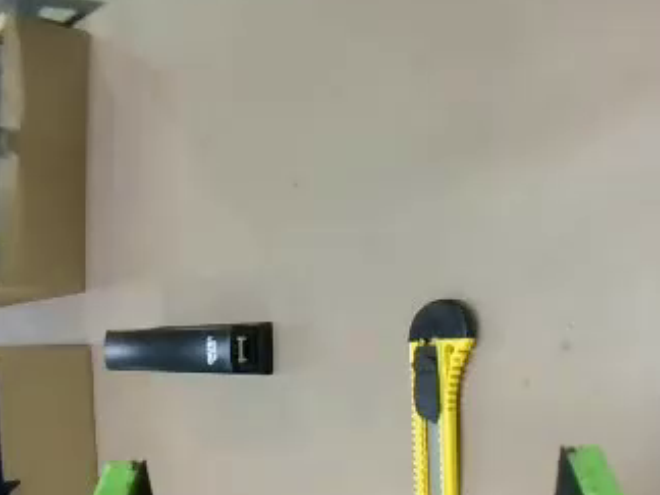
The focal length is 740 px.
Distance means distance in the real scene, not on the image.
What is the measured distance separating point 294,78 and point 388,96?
0.248ft

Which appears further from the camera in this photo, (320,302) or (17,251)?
(17,251)

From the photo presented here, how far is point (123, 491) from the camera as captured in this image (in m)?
0.12

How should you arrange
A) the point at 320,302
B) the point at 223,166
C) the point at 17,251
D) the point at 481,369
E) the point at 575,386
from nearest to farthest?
the point at 575,386 < the point at 481,369 < the point at 320,302 < the point at 223,166 < the point at 17,251

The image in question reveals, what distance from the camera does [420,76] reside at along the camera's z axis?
1.258 feet

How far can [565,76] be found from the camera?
1.072 feet

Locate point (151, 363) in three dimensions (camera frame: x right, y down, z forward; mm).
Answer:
(-114, 74, 453)

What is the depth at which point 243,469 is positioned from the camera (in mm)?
451

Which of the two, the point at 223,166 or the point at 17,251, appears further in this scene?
the point at 17,251

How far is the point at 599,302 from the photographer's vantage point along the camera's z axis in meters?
0.31

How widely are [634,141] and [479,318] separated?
112 millimetres

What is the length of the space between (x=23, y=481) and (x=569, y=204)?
0.45 m

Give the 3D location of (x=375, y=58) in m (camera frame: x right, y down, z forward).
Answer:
(0.026, -0.107, 0.404)

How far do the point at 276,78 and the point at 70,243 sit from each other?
0.828ft

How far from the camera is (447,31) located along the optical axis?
0.37 metres

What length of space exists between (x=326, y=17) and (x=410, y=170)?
0.12 metres

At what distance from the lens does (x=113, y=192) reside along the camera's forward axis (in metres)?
0.57

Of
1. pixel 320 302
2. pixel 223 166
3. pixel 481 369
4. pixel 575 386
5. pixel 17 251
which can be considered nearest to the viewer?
pixel 575 386

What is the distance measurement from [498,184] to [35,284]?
394 mm

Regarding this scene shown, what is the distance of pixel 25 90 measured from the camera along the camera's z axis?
56.9cm

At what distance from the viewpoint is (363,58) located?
41.1 cm

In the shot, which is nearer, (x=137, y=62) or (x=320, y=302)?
(x=320, y=302)

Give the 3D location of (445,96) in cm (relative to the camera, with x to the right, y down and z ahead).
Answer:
(6.0, -7.8, 37.2)
